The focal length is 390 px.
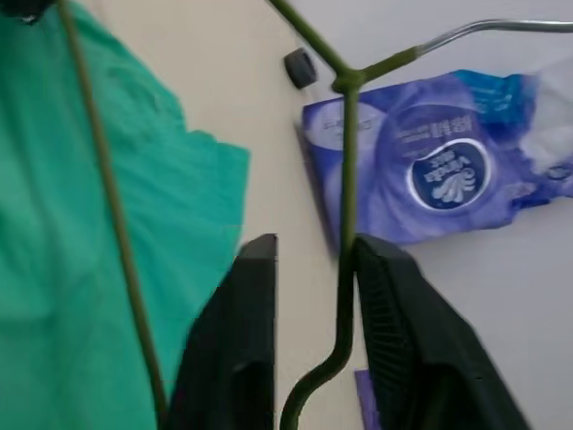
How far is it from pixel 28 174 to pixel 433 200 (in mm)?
495

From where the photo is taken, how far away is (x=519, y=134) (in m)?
0.59

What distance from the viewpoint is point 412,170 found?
544mm

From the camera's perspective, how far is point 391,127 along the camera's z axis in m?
0.55

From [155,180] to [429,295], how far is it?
0.21 meters

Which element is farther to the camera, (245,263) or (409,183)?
(409,183)

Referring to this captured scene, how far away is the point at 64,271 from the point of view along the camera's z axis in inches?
6.10

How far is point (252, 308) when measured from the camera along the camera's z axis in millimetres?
67

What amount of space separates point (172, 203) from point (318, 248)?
0.31 meters

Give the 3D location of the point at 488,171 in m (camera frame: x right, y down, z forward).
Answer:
(0.287, -0.062, 0.547)

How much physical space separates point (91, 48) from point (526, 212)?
633 millimetres

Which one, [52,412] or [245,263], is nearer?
[245,263]

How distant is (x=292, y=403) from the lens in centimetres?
10.7

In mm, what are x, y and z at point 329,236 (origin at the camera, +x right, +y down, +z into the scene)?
(64, 32, 577)

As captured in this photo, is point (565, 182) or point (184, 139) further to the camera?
point (565, 182)

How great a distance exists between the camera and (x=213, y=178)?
319 millimetres

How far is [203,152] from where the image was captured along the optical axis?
31.7 cm
